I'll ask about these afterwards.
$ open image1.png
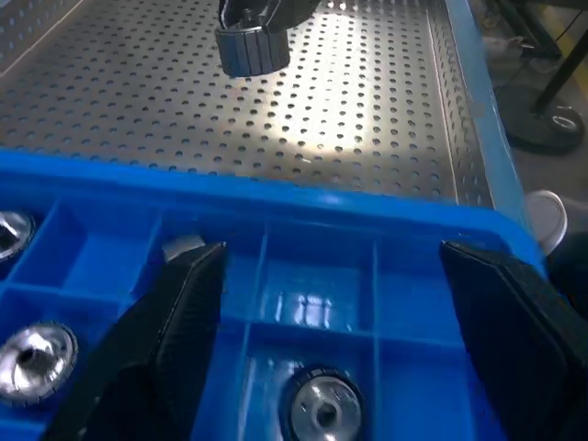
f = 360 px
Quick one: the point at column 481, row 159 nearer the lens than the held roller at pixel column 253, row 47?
No.
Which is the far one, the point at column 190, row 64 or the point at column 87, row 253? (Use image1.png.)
The point at column 190, row 64.
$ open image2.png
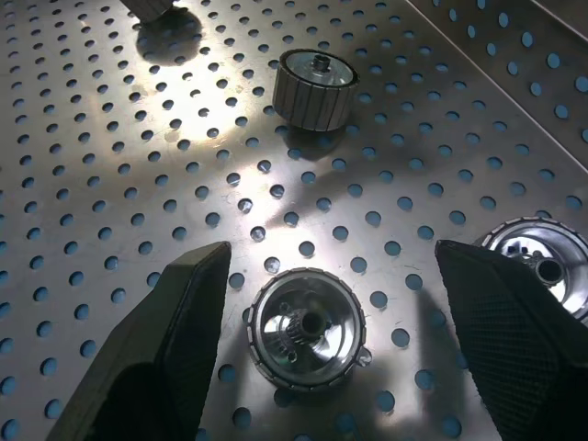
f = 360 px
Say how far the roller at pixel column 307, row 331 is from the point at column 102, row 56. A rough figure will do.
20 cm.
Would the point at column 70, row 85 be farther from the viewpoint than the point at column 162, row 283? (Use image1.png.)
Yes.
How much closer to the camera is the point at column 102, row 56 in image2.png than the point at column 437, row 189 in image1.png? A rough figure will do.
7 cm.
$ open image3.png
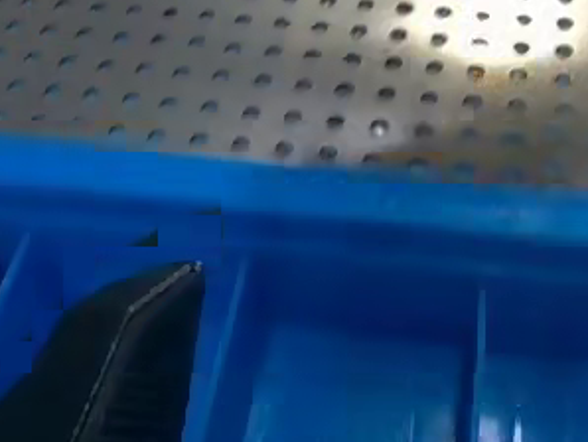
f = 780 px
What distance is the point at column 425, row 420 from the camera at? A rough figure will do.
18 cm.
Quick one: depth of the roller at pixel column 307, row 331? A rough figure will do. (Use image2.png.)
11 cm.
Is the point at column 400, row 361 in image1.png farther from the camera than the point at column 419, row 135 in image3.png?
No.
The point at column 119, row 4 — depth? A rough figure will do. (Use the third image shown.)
31 cm.
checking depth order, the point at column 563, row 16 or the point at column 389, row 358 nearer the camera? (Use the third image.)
The point at column 389, row 358.
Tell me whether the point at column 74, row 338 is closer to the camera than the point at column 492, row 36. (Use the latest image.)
Yes.
